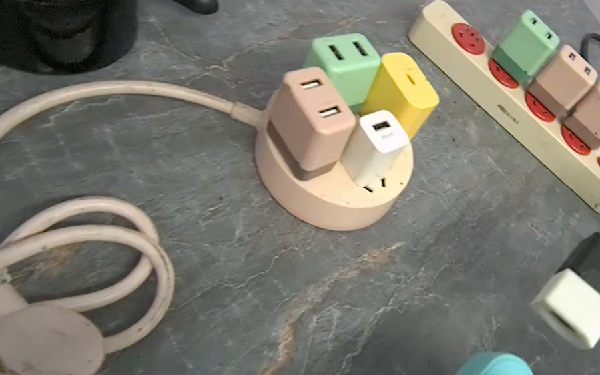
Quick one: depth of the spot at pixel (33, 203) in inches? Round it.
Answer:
The depth is 10 in.
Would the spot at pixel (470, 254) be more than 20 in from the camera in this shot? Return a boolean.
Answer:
false
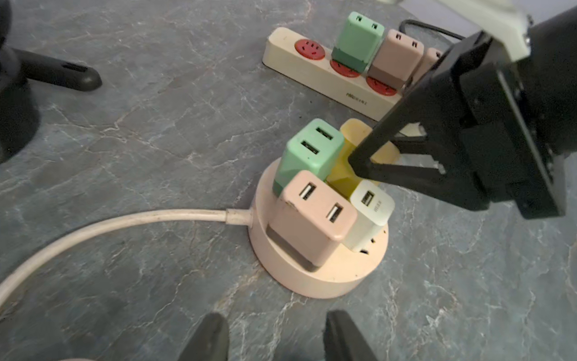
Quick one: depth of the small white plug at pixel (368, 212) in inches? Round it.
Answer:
The depth is 7 in.
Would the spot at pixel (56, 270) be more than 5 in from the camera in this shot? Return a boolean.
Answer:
true
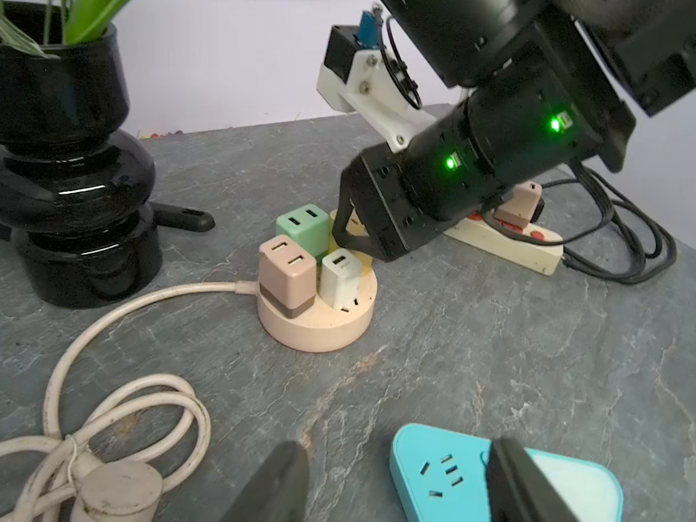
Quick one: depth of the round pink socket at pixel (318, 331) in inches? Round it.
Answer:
The depth is 12 in.
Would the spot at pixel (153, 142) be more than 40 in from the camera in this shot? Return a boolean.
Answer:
false
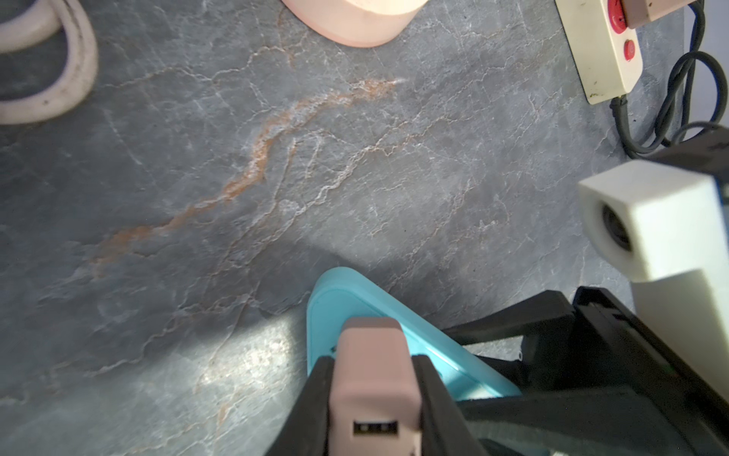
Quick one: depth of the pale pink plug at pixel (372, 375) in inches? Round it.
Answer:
The depth is 3 in.
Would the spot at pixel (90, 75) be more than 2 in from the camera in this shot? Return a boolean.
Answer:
true
